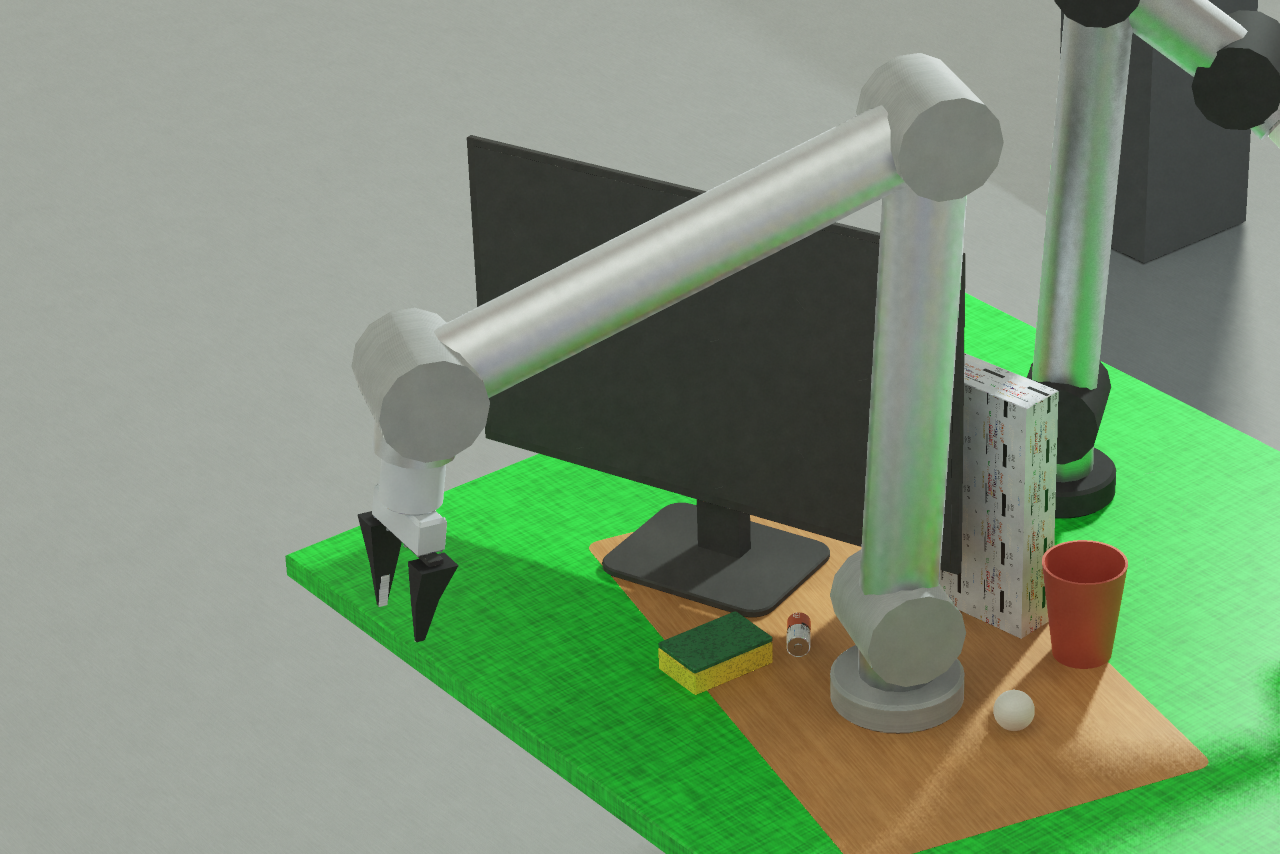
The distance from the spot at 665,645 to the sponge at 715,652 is 6cm.
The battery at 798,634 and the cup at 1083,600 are 31cm apart.
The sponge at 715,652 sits 374cm from the camera.
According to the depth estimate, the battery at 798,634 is 378cm from the camera.
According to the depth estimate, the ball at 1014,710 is 363cm from the camera.
